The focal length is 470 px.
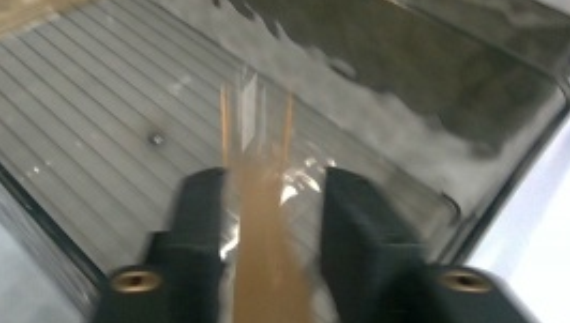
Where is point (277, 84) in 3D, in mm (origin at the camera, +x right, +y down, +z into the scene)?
(-5, -42, 256)

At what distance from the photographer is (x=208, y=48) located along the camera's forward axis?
26.7 centimetres

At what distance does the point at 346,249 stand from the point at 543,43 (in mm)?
162

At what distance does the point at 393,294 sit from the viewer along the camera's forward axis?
0.078m

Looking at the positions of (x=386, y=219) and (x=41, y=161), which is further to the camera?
(x=41, y=161)

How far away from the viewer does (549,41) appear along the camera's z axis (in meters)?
0.201

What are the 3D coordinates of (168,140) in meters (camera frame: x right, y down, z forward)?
(-0.057, -0.010, 0.220)

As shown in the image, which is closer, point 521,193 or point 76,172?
point 76,172

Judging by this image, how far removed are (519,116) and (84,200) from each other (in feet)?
0.573

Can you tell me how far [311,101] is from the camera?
0.249 metres

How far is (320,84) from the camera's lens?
243mm

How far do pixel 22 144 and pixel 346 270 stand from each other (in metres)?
0.179

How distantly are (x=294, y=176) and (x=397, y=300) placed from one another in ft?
0.466

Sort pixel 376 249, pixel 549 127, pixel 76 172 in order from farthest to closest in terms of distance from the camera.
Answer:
1. pixel 76 172
2. pixel 549 127
3. pixel 376 249

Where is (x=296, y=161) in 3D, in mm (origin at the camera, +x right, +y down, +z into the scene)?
(5, 0, 225)

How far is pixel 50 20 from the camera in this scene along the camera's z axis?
10.22 inches

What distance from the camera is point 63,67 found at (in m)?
0.238

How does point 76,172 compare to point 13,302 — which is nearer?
point 13,302

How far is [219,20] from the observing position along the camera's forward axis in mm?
265

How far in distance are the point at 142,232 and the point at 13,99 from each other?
102mm

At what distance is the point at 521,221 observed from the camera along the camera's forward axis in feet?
0.750

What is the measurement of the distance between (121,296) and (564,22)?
0.198 metres

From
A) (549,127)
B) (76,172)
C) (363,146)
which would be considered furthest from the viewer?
(363,146)
